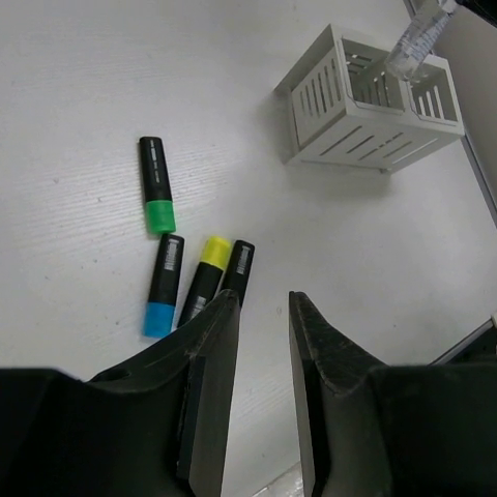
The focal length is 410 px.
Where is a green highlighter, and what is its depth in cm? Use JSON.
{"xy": [158, 207], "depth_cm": 40.9}
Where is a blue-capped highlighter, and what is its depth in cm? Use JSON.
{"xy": [162, 304], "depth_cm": 39.3}
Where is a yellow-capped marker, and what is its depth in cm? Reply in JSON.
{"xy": [216, 251], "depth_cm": 43.3}
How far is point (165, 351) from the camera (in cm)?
8.9
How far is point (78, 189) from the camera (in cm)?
39.1
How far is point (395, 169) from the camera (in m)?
0.584
